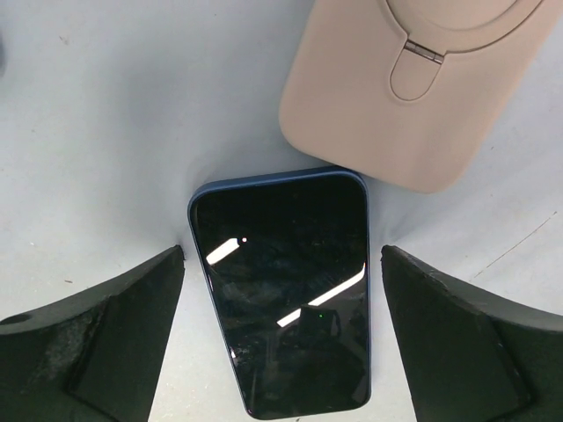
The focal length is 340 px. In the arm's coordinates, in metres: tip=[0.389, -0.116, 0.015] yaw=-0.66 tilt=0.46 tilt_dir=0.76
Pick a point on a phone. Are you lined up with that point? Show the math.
Phone: pixel (282, 239)
Where the gripper would land: (280, 254)
Error right in the picture ~ 0.001 m
Error up in the picture ~ 0.011 m
Picture right, in the arm's axes = (cos(yaw), sin(yaw)) = (cos(-0.66), sin(-0.66)) = (0.790, -0.613)
Picture up, in the arm's axes = (-sin(yaw), cos(yaw)) = (0.613, 0.790)
Move = error right * picture right + error up * picture up = 0.001 * (0.790, -0.613) + 0.011 * (0.613, 0.790) = (0.008, 0.008) m
Goal = tip + move = (0.389, -0.116) + (0.008, 0.008) = (0.397, -0.108) m
Distance to move = sqrt(0.008**2 + 0.008**2) = 0.011 m
Lined up (within 0.02 m)? 0.011 < 0.02, so yes
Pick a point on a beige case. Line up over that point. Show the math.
Beige case: pixel (399, 85)
Where the gripper would land: (280, 254)
Error right in the picture ~ 0.043 m
Error up in the picture ~ 0.069 m
Picture right, in the arm's axes = (cos(yaw), sin(yaw)) = (cos(-0.66), sin(-0.66)) = (0.790, -0.613)
Picture up, in the arm's axes = (-sin(yaw), cos(yaw)) = (0.613, 0.790)
Move = error right * picture right + error up * picture up = 0.043 * (0.790, -0.613) + 0.069 * (0.613, 0.790) = (0.076, 0.028) m
Goal = tip + move = (0.389, -0.116) + (0.076, 0.028) = (0.465, -0.088) m
Distance to move = sqrt(0.076**2 + 0.028**2) = 0.081 m
Lined up already (within 0.02 m)? 0.081 >= 0.02, so no
